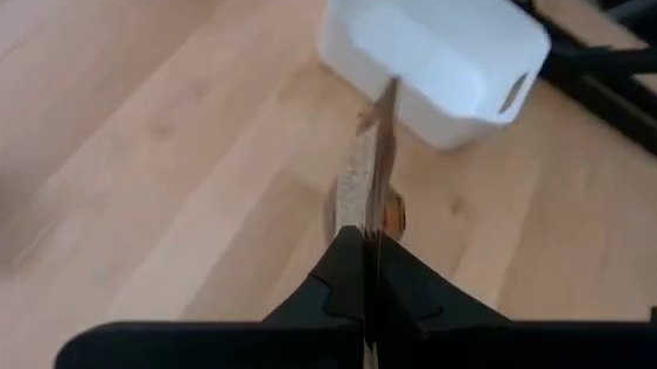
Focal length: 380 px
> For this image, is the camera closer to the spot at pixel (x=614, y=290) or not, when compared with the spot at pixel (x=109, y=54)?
nope
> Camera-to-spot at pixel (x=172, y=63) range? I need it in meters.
0.337 m
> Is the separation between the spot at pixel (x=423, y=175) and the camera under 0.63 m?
yep
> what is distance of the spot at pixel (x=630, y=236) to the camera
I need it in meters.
0.423 m
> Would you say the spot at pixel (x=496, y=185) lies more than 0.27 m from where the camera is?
yep
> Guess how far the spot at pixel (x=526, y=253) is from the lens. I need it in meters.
0.378 m
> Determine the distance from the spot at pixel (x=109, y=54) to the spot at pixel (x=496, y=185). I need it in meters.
0.389 m
